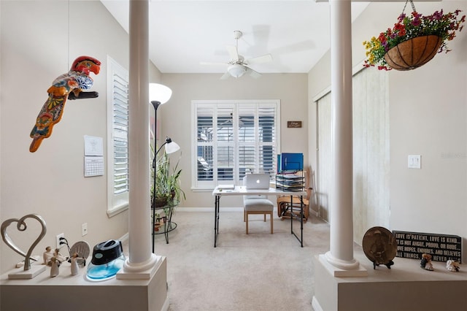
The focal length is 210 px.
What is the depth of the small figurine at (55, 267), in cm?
139.4
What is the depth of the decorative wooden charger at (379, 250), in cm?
147.9
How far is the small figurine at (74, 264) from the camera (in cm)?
142.8
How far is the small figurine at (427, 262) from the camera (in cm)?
146.1
